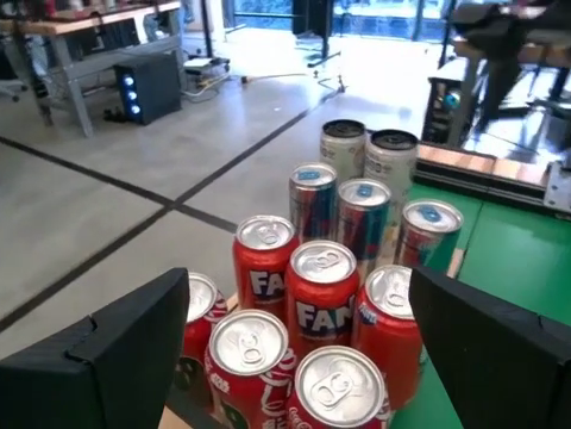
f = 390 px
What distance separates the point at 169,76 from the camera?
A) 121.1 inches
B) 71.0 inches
A
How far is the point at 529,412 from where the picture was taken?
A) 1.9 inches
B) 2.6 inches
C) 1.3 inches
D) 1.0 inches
B
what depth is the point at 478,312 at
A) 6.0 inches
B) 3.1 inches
B
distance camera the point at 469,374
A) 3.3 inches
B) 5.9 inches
A
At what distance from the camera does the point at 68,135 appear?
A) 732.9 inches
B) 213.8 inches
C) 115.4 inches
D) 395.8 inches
C
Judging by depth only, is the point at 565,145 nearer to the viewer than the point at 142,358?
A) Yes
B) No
B
